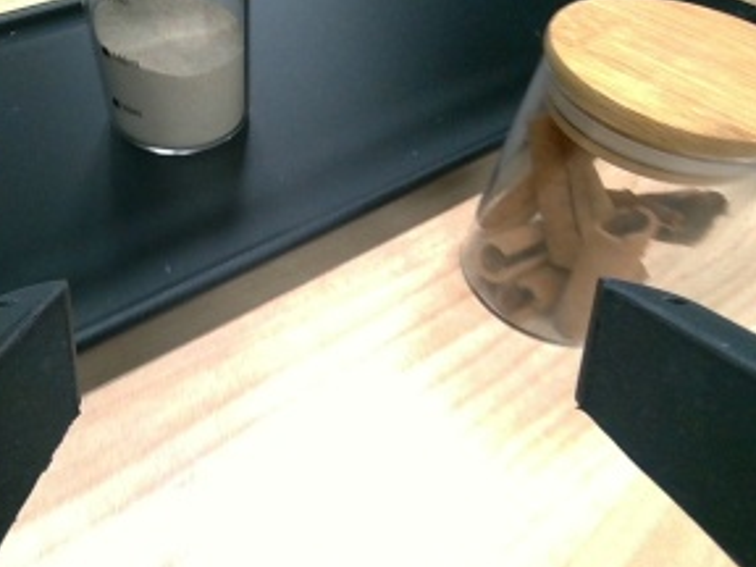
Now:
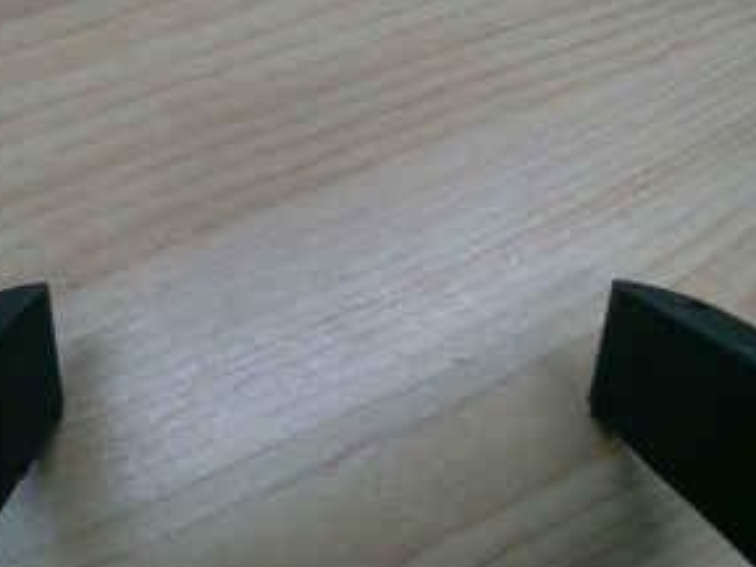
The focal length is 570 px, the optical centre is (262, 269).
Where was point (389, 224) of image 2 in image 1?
out of view
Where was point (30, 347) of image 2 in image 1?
on the gripper
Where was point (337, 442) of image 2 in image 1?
out of view
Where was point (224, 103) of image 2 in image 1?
out of view
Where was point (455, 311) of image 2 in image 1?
out of view
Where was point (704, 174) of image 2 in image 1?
out of view
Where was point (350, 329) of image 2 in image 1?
out of view
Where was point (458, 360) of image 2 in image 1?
out of view
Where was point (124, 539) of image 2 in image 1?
out of view
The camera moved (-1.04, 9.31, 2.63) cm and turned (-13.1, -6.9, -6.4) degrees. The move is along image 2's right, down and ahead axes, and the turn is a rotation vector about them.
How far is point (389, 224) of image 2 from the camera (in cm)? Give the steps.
Same point in image 1: out of view, so can't triangulate
Depth by eye ≈ 11.1 cm
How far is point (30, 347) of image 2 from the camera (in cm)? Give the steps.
Same point in image 1: it moves with the camera, so can't triangulate
Depth by eye ≈ 7.5 cm
